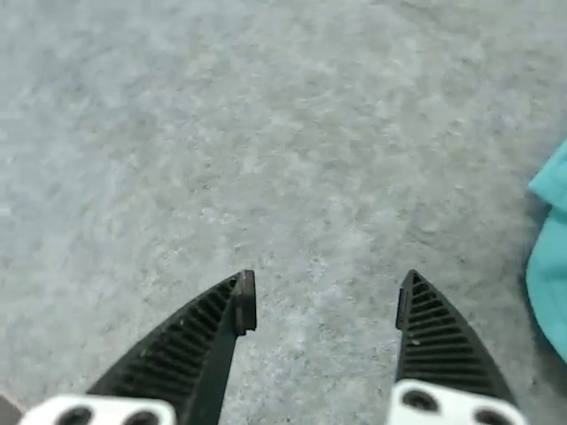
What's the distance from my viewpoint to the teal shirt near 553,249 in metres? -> 0.20 metres
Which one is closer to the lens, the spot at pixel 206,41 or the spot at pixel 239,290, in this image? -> The spot at pixel 239,290
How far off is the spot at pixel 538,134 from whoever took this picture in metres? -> 0.21 metres
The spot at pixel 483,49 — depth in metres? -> 0.21 metres
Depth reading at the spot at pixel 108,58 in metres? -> 0.23 metres
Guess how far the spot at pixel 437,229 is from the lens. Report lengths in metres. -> 0.21 metres
